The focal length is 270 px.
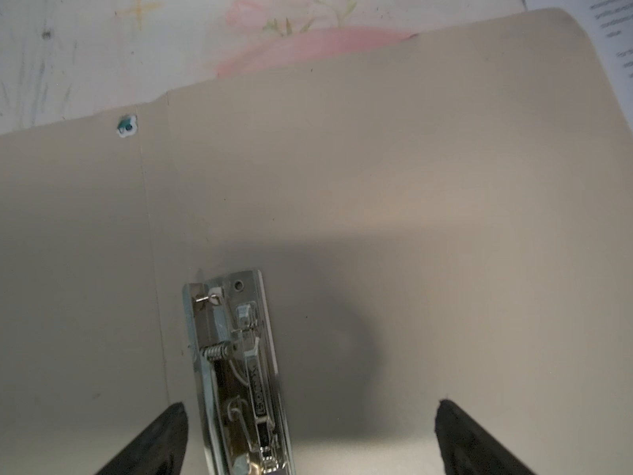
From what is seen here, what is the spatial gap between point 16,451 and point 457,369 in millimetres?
216

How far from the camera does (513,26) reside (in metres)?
0.162

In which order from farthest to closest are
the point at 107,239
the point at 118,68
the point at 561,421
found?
the point at 118,68
the point at 107,239
the point at 561,421

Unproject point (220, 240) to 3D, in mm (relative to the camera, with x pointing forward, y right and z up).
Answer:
(136, -50, -2)

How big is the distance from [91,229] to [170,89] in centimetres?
8.6

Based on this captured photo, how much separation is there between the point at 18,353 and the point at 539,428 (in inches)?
9.95

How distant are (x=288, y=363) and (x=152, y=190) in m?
0.112

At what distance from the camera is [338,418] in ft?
0.388

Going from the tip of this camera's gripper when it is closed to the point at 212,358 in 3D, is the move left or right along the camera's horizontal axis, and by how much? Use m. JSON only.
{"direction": "left", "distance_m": 0.047}

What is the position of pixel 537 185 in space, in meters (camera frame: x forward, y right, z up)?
(0.138, 0.111, 0.024)

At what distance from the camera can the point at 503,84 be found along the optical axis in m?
0.152

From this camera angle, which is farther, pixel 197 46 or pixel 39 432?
pixel 197 46

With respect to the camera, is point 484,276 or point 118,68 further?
point 118,68

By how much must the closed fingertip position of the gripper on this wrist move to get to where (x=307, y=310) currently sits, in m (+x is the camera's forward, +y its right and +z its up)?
(0.038, -0.002, 0.024)

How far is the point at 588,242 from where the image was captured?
132 mm

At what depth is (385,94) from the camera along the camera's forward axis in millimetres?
152

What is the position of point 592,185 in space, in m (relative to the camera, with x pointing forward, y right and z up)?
(0.138, 0.138, 0.024)

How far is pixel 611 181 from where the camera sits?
0.139 metres

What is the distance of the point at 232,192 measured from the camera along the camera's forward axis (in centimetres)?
14.1

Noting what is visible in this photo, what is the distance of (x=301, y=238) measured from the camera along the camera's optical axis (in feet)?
0.442

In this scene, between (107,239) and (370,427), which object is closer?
(370,427)

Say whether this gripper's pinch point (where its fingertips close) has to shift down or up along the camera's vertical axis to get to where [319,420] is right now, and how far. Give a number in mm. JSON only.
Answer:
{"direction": "down", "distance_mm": 22}

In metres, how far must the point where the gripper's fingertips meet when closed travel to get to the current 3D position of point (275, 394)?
0.036

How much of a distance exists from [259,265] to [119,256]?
0.246 ft

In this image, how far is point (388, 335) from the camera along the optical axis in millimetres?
124

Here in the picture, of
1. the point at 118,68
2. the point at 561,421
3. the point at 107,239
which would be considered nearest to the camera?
the point at 561,421

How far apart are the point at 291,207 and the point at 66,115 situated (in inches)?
5.69
